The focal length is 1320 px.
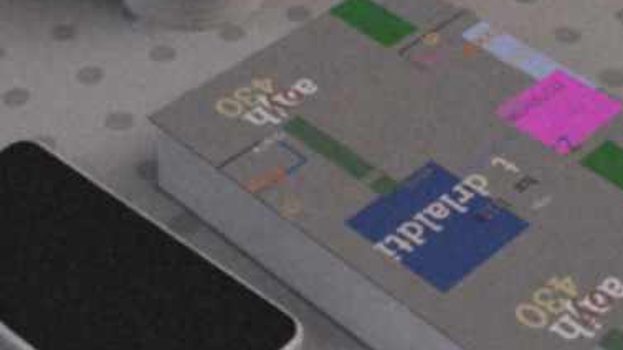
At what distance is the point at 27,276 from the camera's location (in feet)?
1.445

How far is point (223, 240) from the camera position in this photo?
0.466 meters

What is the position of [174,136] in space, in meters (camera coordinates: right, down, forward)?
(-0.047, -0.013, 0.455)

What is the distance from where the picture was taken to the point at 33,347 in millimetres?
418

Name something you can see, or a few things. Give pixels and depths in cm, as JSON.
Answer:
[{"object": "phone", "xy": [96, 296], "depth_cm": 43.5}, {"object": "book", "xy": [483, 220], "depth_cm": 42.9}]

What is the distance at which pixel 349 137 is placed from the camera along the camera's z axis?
456 millimetres

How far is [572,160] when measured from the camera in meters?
0.450

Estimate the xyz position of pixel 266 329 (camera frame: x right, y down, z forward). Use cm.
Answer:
(-1.4, 5.0, 42.6)

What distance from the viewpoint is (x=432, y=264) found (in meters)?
0.414

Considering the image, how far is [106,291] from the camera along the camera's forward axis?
43.6cm

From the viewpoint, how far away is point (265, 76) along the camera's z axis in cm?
48.0
